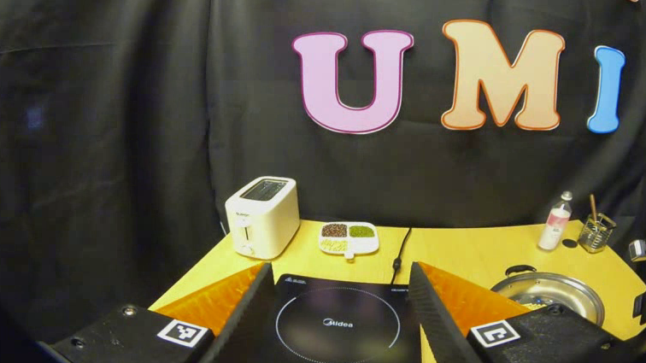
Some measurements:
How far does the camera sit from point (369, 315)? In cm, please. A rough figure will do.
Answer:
The camera is 40cm from point (369, 315).
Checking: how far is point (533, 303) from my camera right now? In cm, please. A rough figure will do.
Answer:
Around 36cm.
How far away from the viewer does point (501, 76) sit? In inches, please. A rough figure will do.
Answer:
20in or so.
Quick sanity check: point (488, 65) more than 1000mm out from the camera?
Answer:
No.
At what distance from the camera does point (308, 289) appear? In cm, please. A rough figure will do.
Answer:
Somewhere near 47cm.
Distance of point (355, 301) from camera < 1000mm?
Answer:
Yes.
